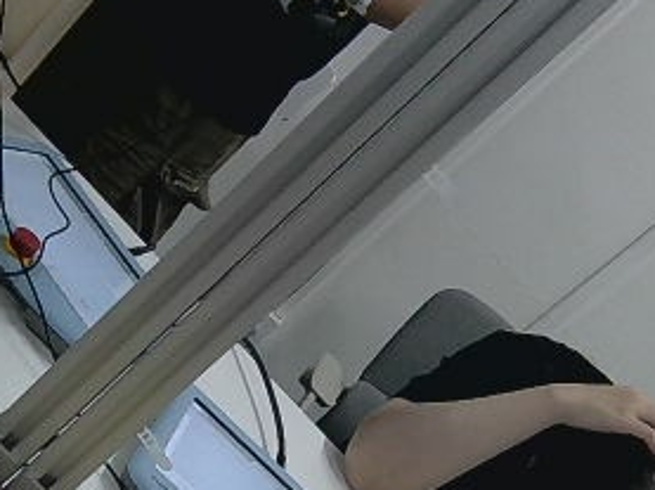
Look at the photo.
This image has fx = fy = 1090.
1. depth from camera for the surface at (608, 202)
244.2 centimeters
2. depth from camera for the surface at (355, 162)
55.8 centimeters
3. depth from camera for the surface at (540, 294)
250.6 centimeters
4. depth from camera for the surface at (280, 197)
56.9 centimeters
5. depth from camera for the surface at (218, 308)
58.6 centimeters
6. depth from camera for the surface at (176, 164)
165.9 centimeters
